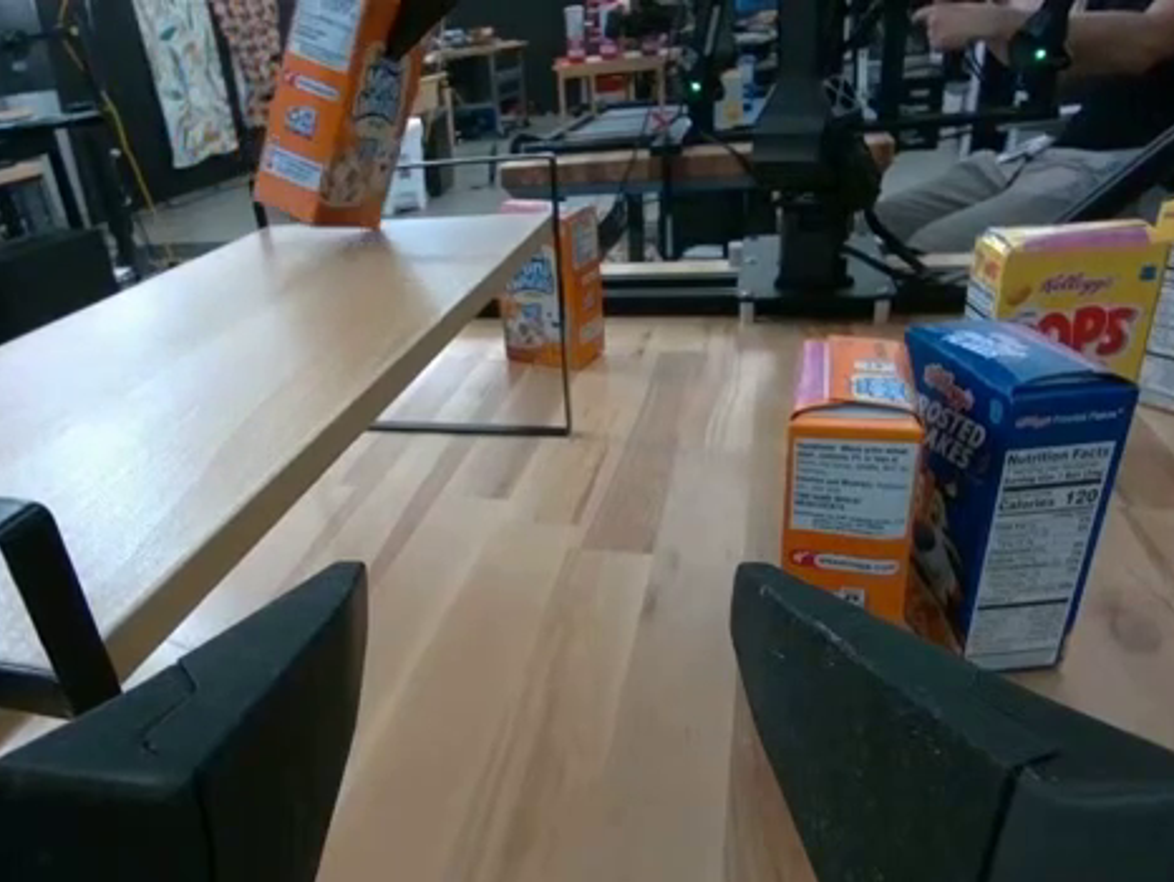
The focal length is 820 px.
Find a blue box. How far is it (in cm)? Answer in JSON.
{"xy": [1026, 412], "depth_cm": 26.4}
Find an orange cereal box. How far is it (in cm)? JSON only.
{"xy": [527, 306], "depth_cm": 64.4}
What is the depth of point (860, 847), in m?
0.077
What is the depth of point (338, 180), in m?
0.434
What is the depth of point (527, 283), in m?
0.636
